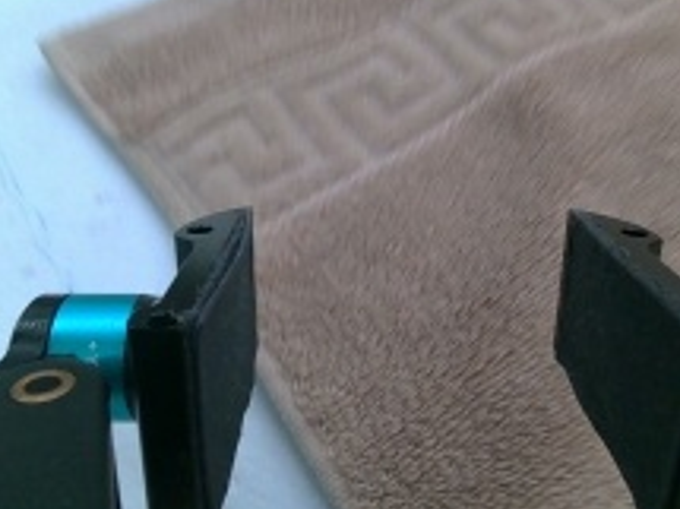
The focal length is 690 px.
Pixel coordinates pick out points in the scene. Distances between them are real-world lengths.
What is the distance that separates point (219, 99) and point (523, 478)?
0.421 feet

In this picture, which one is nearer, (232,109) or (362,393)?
(362,393)

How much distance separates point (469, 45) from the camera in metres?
0.20

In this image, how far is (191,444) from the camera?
76mm

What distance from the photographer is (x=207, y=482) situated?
78 mm

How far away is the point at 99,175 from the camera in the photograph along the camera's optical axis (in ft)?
0.60

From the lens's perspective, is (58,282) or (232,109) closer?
(58,282)

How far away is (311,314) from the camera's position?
159 millimetres

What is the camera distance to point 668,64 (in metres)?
0.20

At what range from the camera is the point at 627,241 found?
9.4 cm

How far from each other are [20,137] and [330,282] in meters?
0.10

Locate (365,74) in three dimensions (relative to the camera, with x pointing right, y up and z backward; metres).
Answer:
(0.007, 0.053, -0.200)

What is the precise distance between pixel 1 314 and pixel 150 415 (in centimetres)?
10.6

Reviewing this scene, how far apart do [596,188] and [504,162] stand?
24mm

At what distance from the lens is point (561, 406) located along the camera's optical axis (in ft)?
0.48

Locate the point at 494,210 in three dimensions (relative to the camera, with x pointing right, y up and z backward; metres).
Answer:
(0.039, 0.011, -0.173)

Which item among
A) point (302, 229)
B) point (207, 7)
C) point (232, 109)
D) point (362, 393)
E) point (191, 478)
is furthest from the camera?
point (207, 7)

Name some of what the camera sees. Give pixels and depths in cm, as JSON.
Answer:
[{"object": "towel", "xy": [621, 90], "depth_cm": 19.3}]
